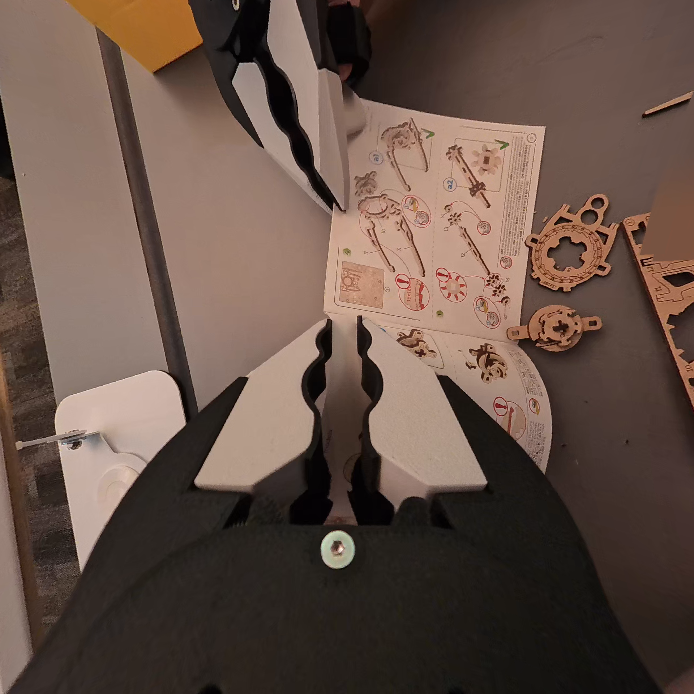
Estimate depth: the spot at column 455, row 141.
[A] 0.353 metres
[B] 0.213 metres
B
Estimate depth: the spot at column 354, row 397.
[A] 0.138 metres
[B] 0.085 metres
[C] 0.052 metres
A
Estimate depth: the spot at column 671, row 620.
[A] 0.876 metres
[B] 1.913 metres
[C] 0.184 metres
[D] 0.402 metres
C
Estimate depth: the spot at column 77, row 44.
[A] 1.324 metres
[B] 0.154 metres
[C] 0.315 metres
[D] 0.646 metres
C
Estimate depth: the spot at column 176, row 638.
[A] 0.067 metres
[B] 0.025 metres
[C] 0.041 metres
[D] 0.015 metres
C
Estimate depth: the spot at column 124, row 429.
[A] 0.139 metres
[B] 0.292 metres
B
